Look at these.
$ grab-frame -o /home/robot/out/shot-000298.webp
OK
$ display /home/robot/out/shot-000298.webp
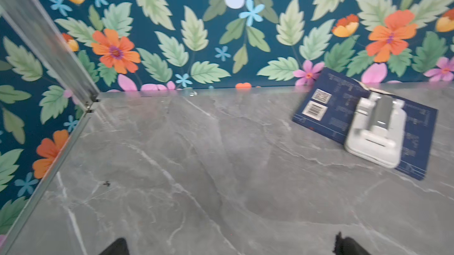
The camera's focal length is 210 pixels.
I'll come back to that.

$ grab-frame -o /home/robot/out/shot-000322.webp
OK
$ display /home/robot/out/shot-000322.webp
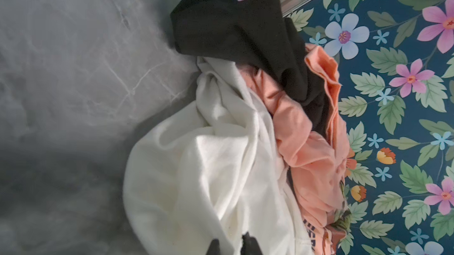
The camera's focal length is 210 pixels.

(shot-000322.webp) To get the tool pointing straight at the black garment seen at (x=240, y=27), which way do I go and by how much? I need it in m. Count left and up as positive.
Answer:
(-0.005, 0.081)
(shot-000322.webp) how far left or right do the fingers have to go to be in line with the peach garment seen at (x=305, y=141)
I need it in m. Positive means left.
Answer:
-0.064
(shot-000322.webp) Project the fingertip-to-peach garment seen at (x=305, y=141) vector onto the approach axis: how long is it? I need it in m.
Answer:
0.103
